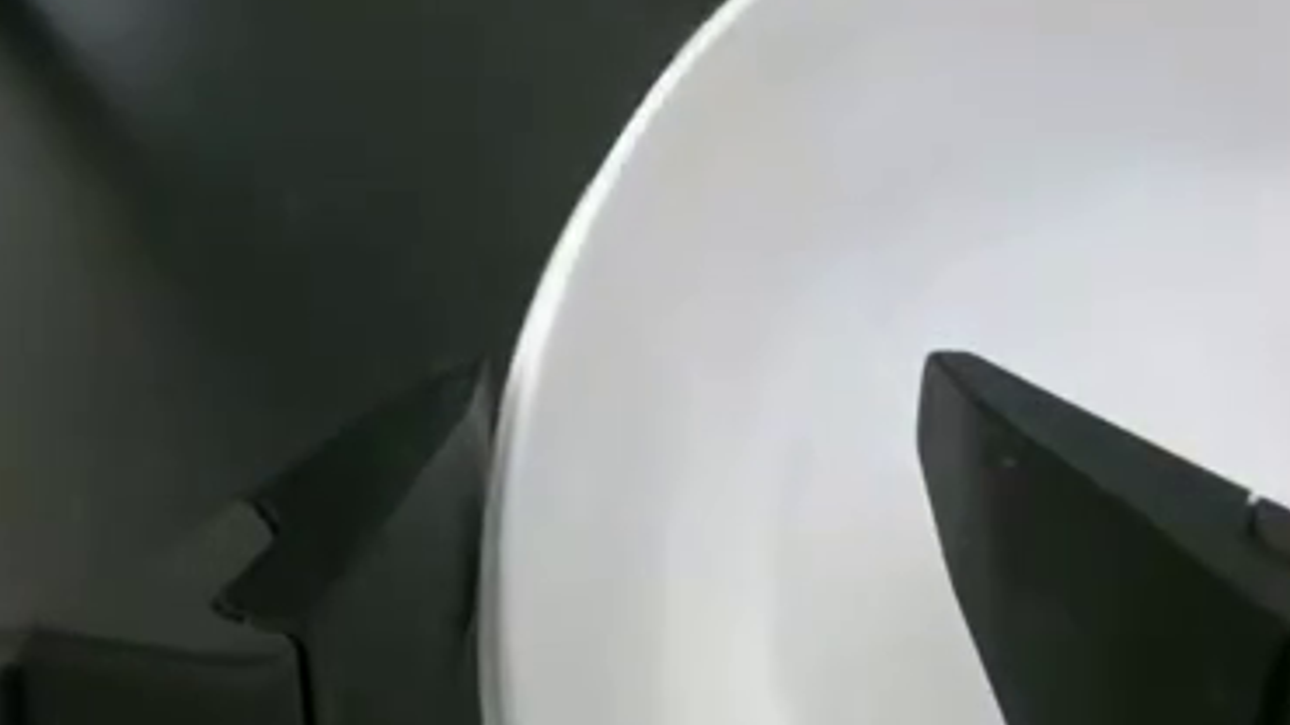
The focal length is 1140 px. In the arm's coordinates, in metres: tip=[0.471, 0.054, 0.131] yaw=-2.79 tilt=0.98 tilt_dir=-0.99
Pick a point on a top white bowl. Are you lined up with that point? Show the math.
Top white bowl: at (1148, 99)
Going straight down, the gripper lands at: (743, 465)
Gap right in the picture ≈ 0.051 m
Gap up in the picture ≈ 0.040 m
Picture right, in the arm's axes = (cos(yaw), sin(yaw)) = (cos(-2.79), sin(-2.79)) = (-0.939, -0.344)
Picture up, in the arm's axes = (-sin(yaw), cos(yaw)) = (0.344, -0.939)
Move = gap right · picture right + gap up · picture up = 0.051 · (-0.939, -0.344) + 0.040 · (0.344, -0.939) = (-0.034, -0.055) m
Goal = tip + move = (0.471, 0.054) + (-0.034, -0.055) = (0.437, -0.001) m
Length of the move = √((-0.034)² + (-0.055)²) = 0.065 m
Lined up (within 0.02 m)? 0.065 ≥ 0.02, so no
